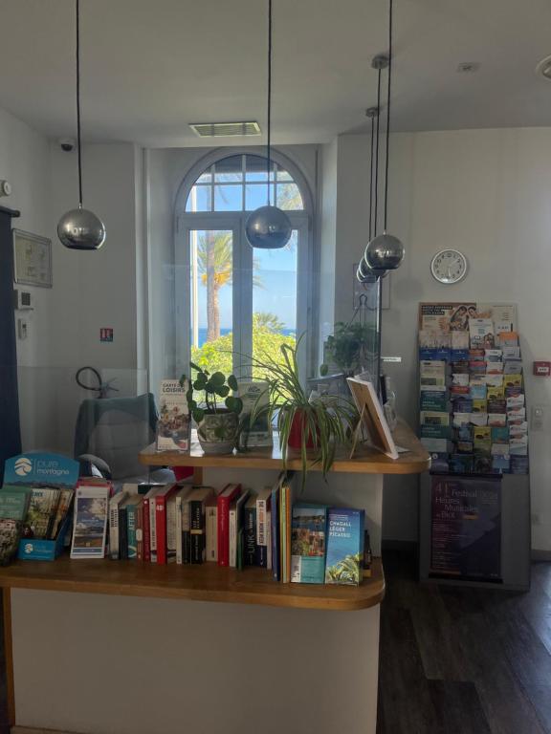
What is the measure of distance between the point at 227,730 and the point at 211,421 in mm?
1138

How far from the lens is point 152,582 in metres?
1.64

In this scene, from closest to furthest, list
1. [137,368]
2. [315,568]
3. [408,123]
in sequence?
[315,568]
[408,123]
[137,368]

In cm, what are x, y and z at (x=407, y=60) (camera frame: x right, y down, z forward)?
(67, -154, 263)

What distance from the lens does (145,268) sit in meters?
4.16

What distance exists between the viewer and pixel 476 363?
3496mm

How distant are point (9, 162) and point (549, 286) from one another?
12.1 ft

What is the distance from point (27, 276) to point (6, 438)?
1.13 metres

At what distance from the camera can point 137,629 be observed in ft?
6.18

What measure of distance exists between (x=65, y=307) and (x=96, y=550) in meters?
2.68

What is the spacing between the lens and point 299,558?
5.51 ft

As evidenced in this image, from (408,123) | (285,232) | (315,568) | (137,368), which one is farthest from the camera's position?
(137,368)

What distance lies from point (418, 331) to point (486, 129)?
56.0 inches

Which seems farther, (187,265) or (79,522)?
(187,265)

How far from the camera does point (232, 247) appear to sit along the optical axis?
456cm

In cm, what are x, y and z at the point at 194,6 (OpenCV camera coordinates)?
(-34, -153, 222)

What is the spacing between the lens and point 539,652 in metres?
2.53

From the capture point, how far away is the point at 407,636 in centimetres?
265

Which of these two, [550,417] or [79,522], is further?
[550,417]

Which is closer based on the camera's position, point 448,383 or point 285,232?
point 285,232

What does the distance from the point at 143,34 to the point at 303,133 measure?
1475 millimetres

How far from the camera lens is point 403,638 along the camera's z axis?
8.62 feet

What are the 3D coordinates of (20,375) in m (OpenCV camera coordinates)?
(-1.74, 0.06, 3.57)
